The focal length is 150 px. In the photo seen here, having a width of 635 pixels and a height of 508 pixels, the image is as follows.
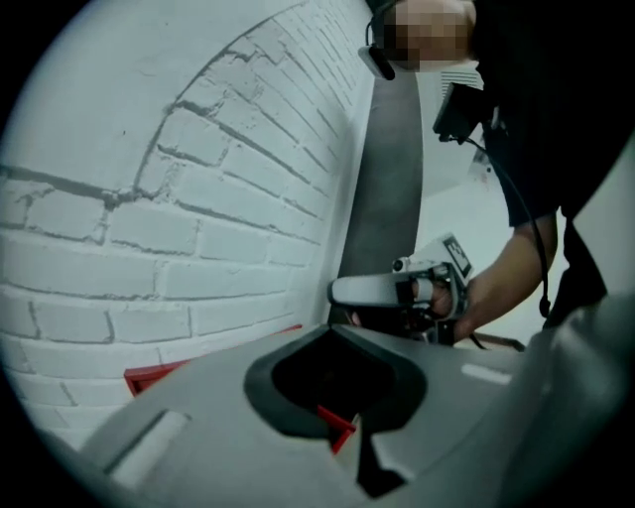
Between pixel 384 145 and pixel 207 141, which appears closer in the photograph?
pixel 207 141

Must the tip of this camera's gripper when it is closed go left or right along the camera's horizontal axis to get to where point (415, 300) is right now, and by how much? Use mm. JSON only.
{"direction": "right", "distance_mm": 80}

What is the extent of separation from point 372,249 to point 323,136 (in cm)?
33.8

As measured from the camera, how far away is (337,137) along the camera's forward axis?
0.38 meters

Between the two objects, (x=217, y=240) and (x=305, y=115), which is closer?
(x=217, y=240)

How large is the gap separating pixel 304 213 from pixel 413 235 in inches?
11.23

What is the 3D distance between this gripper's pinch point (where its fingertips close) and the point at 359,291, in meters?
0.04

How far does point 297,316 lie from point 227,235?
26.3cm

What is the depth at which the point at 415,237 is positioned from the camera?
0.35 m

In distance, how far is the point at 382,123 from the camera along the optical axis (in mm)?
416

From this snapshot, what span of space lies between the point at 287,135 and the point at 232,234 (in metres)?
0.22

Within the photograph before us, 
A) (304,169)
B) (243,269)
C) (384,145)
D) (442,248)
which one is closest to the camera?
(442,248)

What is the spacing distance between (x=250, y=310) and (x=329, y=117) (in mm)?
524

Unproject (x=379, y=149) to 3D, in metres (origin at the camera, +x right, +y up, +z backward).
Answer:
(0.198, 0.346, -0.419)

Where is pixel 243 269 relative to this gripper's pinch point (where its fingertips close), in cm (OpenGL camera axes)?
(-13.5, 2.7, -12.3)

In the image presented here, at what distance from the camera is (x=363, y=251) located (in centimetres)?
42.8

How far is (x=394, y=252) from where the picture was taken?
0.38 m

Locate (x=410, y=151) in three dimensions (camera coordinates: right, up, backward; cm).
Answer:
(27.7, 31.3, -36.5)

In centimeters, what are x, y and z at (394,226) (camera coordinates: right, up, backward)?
(20.6, 7.4, -38.4)

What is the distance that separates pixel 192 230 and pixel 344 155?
452mm

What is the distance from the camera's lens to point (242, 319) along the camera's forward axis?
241mm

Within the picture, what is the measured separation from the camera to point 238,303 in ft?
0.76

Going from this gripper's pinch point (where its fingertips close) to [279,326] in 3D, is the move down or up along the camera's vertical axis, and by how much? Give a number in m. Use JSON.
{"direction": "down", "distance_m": 0.120}

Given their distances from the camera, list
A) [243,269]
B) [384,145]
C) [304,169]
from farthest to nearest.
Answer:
1. [384,145]
2. [304,169]
3. [243,269]

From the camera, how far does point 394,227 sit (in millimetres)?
384

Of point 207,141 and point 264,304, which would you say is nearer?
point 207,141

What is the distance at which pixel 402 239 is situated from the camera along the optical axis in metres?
0.37
